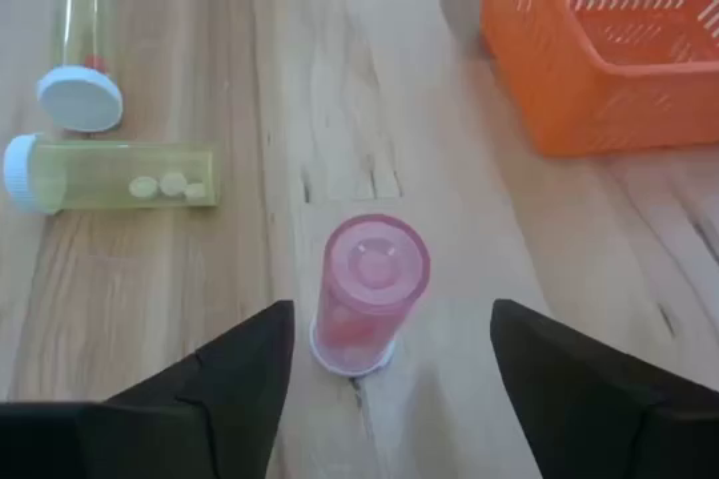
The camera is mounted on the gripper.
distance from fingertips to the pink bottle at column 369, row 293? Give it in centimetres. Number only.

2.0

